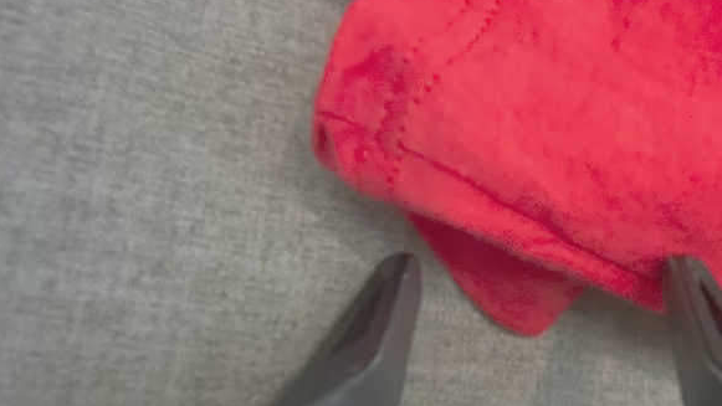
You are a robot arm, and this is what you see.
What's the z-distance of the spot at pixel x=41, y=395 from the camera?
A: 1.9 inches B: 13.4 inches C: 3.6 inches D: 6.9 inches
C
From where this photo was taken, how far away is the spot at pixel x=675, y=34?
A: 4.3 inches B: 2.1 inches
A
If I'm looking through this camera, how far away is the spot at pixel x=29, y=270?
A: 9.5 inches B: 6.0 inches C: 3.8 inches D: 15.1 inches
C
